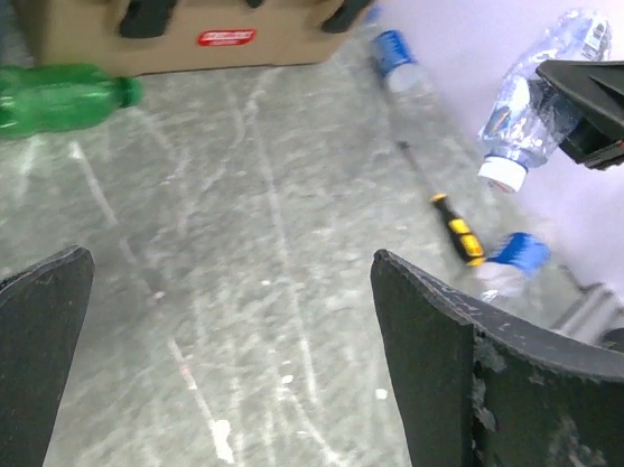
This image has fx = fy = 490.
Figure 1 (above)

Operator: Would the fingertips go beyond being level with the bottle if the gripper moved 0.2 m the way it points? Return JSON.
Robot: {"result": false}
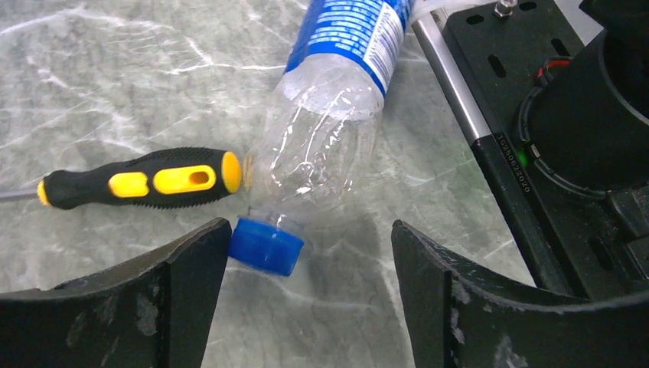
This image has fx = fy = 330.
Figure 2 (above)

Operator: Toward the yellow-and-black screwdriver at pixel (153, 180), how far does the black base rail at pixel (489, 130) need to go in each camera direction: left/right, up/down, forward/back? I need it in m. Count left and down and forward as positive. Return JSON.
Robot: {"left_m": 0.173, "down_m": 0.028, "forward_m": -0.028}
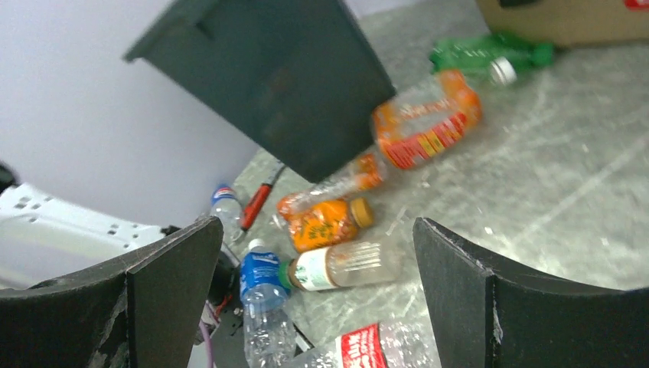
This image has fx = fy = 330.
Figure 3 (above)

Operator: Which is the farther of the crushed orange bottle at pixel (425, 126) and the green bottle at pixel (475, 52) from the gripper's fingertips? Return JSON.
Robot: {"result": "green bottle"}
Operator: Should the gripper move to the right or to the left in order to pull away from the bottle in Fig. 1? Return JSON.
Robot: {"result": "right"}
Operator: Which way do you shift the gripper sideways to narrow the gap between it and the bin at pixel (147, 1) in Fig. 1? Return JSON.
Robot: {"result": "left"}
